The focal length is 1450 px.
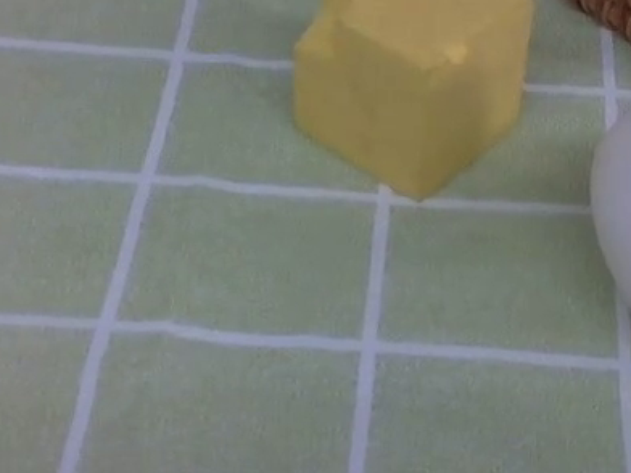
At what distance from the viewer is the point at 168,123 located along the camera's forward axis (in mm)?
303

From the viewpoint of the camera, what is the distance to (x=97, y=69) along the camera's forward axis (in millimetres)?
315

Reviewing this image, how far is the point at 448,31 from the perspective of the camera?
0.268m

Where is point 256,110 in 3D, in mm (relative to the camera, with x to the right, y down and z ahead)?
(-12, -26, 306)

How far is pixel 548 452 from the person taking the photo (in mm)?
245

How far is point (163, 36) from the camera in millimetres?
324

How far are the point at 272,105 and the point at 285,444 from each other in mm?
87

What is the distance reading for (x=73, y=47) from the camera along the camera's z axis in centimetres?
32.0

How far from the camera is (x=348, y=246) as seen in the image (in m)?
0.279

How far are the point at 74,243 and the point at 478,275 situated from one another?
7.6cm

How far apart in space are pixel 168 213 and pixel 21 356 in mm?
41

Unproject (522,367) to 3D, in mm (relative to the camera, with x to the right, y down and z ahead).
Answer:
(37, 24, 258)

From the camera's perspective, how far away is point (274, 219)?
0.284 m

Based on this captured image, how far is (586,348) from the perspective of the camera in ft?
0.858

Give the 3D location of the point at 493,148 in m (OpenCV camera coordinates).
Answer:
(0.037, -0.018, 0.298)
